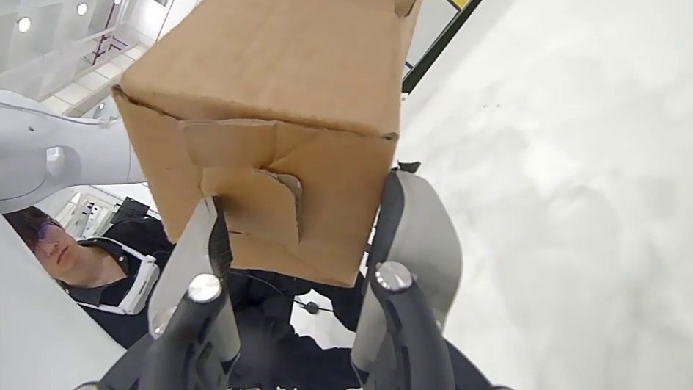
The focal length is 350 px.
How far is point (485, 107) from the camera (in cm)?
45.5
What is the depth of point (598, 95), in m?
0.318
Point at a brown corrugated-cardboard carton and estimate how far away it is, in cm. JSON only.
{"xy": [268, 101], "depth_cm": 10.7}
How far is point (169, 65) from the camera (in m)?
0.110
